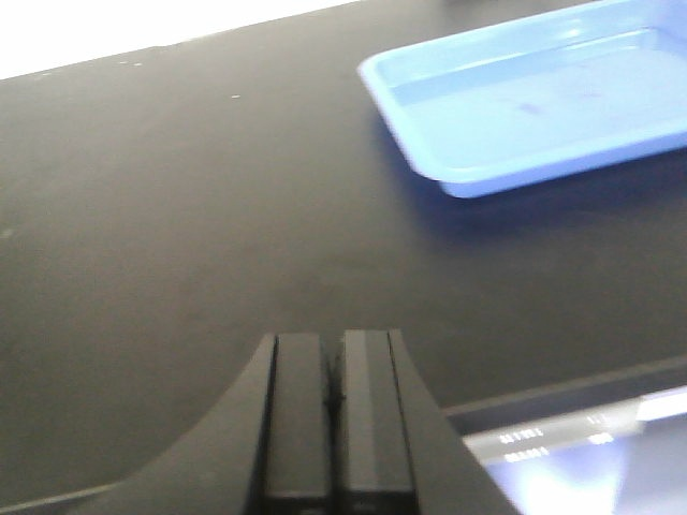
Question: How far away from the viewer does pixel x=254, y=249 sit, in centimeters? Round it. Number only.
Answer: 36

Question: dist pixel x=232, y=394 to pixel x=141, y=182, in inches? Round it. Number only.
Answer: 16

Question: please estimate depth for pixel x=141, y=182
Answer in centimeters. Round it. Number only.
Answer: 46

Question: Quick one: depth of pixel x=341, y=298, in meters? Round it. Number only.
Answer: 0.31

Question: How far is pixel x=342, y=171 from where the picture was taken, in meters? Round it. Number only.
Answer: 0.42

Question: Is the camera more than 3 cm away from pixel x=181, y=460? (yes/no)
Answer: Yes.

